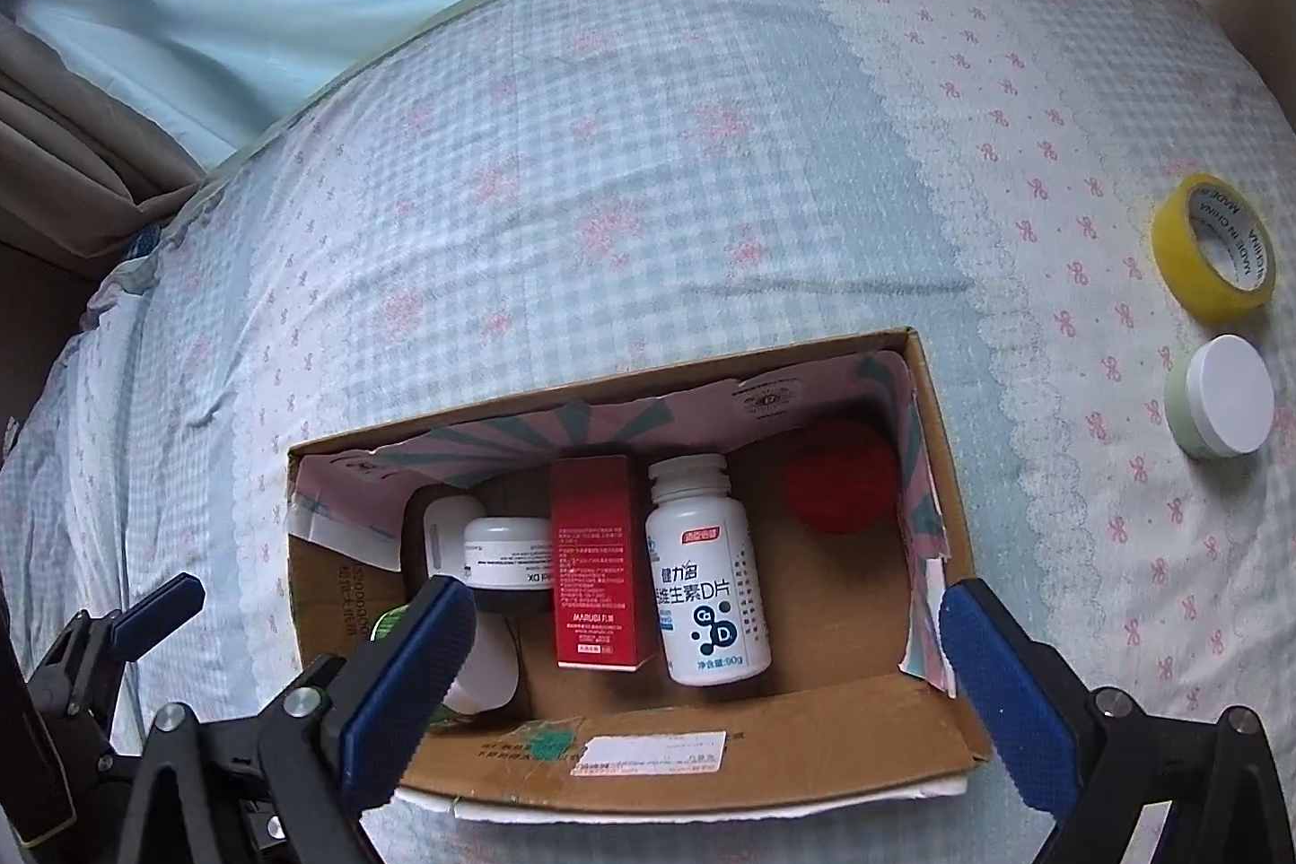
The spot occupied by the red carton @ <600, 562> is where the white cream jar @ <505, 553> needs to end up; what move in the camera's left/right, up/down and forward/back directions gets it there? Give it in cm. Positive means right and up and forward.
=> (+4.7, -0.3, +0.1)
Considering only the image's vertical axis, to reach the open cardboard box @ <792, 747>, which way does the white cream jar @ <505, 553> need to move?
=> down
From the camera's view, compared with the red-lidded jar @ <838, 477>, is the red carton @ <600, 562> right or left?
=> left
I'm trying to figure out the layout here. Is the white vitamin bottle @ <707, 572> on the left or the right of the white cream jar @ <505, 553> in the photo?
=> right
Given that the white cream jar @ <505, 553> won't move, must the open cardboard box @ <792, 747> go left or right to reach it?
=> left
Do you think the white vitamin bottle @ <707, 572> is too wide for the gripper fingers if they open to 2.1 centimetres?
=> yes
Image-space vertical direction of the open cardboard box @ <792, 747> relative to the red-lidded jar @ <838, 477>: up or down?
=> down
I need the image direction: is the white vitamin bottle @ <707, 572> up or down from the open cardboard box @ <792, 747> in this shot?
=> up
